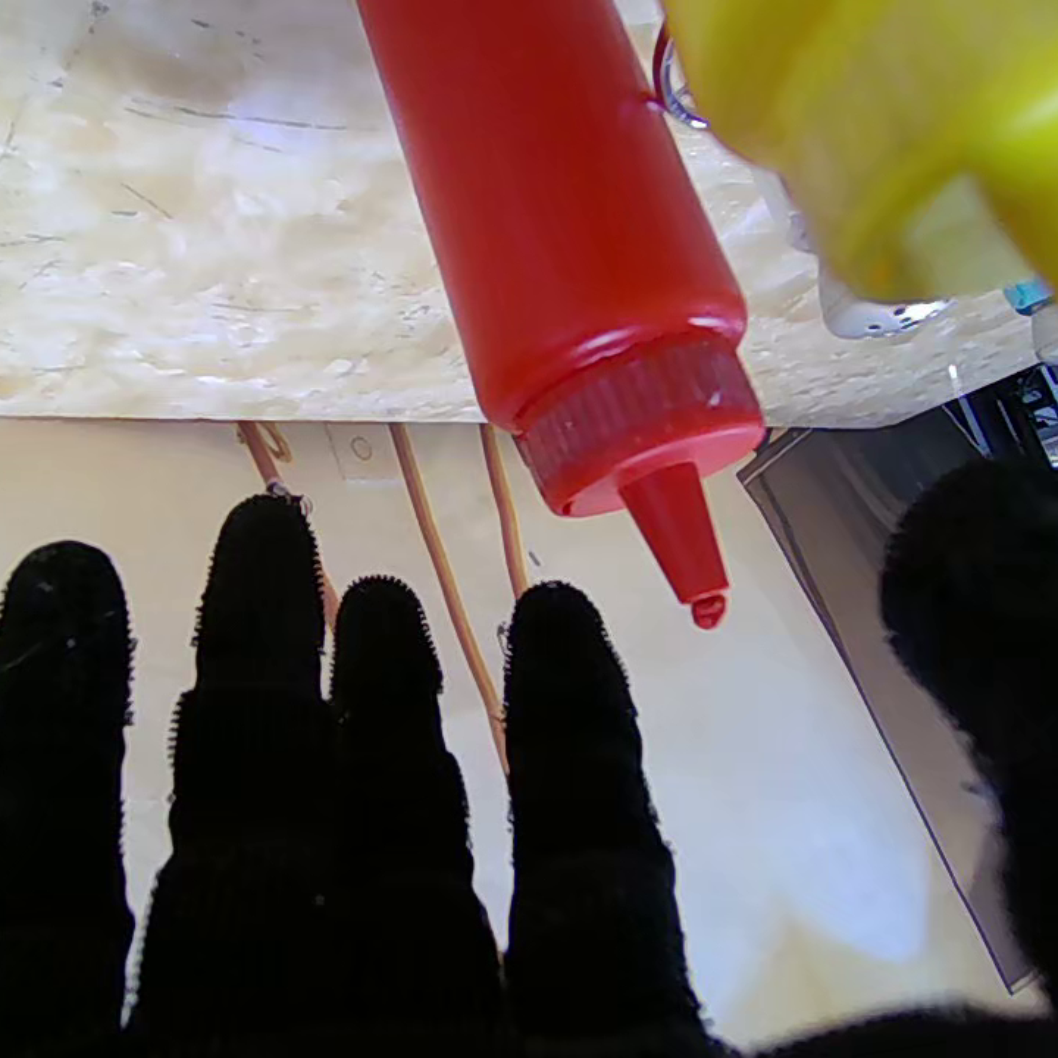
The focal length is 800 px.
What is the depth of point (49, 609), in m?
0.101
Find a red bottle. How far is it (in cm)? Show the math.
Position in the image: (597, 299)
Opposite edges: (462, 336), (722, 256)
Span in pixels = √((722 − 462)² + (336 − 256)²) = 272 px
Actual span ≈ 4.3 cm
Distance = focal length × actual span / span in pixels = 800 × 4.3 / 272 = 12.6 cm
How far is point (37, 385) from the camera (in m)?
0.322
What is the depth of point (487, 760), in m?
0.422
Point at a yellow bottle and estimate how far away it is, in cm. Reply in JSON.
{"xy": [1001, 137], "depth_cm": 5.1}
